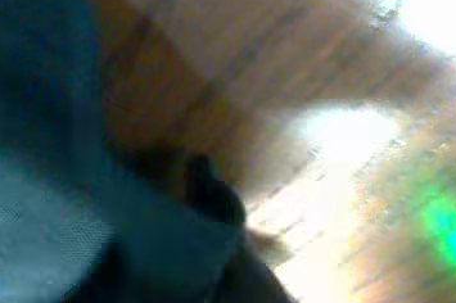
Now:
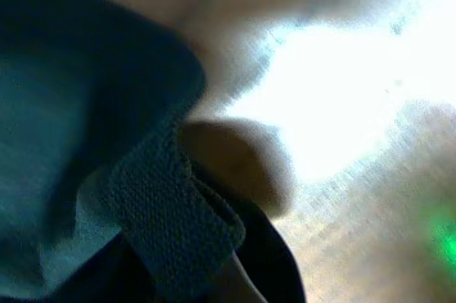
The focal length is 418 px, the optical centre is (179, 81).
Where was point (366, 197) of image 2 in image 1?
[345, 183]
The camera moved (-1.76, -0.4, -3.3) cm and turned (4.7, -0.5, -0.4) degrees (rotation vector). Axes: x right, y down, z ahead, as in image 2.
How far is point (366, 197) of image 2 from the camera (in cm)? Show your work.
Match in image 1: (345, 183)
Lens distortion: small
With the camera's turn undone = (345, 183) rotated by (-4.7, 0.5, 0.4) degrees = (352, 222)
Parallax in y = 222 − 197 = 25 px
Pixels from centre = 222 − 81 = 141 px
Depth = (focal length × move down − pixels from centre × move ahead) / parallax = (418 × (-0.4) − 141 × (-3.3)) / 25 = (-167.2 − (-465.3)) / 25 = 298.1 / 25 = 11.9 cm
